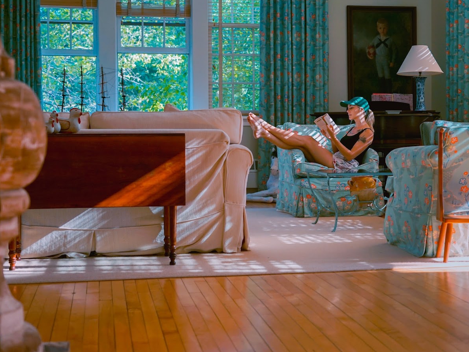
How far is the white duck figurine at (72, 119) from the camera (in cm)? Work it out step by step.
Opposite edges: (73, 107), (73, 133)
Physical span ~ 13.5 cm
Apparent span = 133 - 107 = 26 px
Focal length ~ 620 px
Depth = focal length * physical span / apparent span = 620 * 13.5 / 26 = 321.9 cm
